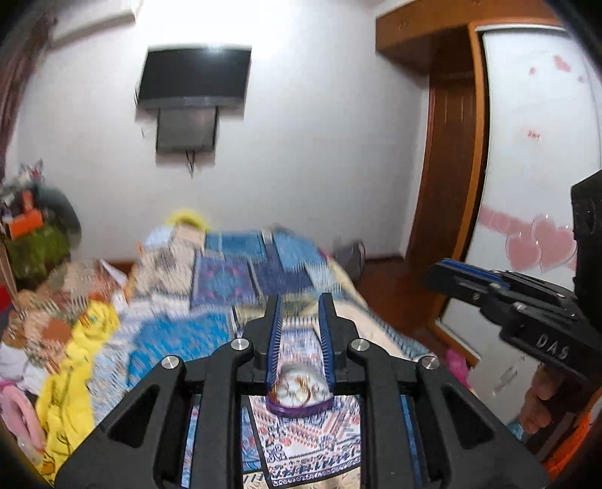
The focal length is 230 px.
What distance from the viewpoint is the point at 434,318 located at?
1266 mm

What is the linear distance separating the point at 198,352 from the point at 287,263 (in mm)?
564

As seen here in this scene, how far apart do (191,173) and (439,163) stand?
6.884ft

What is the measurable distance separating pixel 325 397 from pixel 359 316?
11.90 inches

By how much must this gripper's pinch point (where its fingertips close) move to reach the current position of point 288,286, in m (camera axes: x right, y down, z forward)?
(-0.043, 0.116, 0.653)

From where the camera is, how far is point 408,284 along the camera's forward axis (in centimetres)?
198.0

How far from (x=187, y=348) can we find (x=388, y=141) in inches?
83.93

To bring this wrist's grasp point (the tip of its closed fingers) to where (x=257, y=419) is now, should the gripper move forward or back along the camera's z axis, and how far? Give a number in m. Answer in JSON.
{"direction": "forward", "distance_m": 0.136}

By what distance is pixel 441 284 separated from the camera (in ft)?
0.421

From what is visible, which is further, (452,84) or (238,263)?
(452,84)

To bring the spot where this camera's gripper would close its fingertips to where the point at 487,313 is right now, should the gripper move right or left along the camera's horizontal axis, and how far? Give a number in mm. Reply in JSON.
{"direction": "right", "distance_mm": 101}

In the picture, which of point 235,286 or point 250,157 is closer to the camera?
point 235,286

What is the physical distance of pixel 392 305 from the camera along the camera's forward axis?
1641 millimetres

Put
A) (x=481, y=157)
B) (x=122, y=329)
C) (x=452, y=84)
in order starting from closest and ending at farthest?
1. (x=122, y=329)
2. (x=481, y=157)
3. (x=452, y=84)

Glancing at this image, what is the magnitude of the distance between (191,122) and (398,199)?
1944 millimetres

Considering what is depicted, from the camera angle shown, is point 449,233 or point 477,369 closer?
point 477,369

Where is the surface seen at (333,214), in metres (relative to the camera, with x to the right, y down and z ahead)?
(0.266, -0.233, 1.923)

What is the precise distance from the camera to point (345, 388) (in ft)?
0.217

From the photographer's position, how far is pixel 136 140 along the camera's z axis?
1137mm

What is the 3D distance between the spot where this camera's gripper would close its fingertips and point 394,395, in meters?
0.083

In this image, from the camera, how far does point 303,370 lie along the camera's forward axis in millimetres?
343

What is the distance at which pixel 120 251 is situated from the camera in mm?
1327

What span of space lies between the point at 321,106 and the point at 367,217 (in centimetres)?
106.9

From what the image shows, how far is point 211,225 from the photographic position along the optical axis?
1566mm

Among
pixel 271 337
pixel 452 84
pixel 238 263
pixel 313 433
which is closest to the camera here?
pixel 271 337

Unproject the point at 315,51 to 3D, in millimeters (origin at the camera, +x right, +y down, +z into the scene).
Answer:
(106, -1481, 1342)

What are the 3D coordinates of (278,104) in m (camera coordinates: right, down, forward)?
(-0.164, -0.977, 1.425)
